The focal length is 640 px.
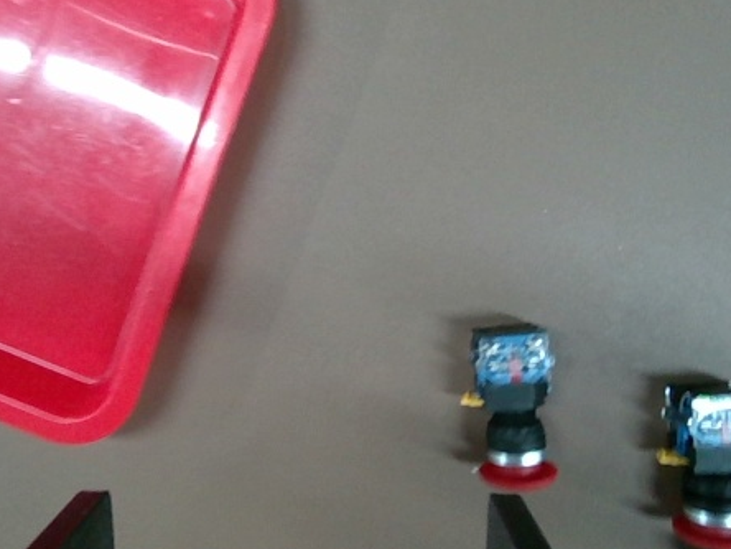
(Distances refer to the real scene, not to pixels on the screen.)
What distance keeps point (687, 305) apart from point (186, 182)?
257 mm

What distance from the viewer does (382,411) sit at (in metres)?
0.338

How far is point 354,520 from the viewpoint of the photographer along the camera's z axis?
13.55 inches

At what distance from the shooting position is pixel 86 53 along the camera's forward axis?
31.7cm

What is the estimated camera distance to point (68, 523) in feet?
0.420

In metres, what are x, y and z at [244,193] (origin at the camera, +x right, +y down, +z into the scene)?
(-0.062, -0.041, 0.326)

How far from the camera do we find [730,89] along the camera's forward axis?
1.050ft

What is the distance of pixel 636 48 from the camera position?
0.318 metres

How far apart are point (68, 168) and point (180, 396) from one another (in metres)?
0.132

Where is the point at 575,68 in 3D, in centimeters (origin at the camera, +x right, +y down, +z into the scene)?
(10.3, -10.1, 31.9)

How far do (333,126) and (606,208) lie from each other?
0.472 feet

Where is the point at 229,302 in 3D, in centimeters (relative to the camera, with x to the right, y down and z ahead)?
(-7.1, 1.5, 33.2)

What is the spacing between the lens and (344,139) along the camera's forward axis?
12.73 inches

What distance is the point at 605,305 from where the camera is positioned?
0.332 metres

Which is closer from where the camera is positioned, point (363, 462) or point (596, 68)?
point (596, 68)

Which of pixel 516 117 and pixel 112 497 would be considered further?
pixel 112 497

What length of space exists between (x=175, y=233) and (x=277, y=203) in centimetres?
5.6

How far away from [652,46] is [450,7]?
0.101m

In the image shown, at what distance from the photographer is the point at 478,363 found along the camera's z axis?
1.018 ft

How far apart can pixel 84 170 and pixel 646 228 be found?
0.288 meters
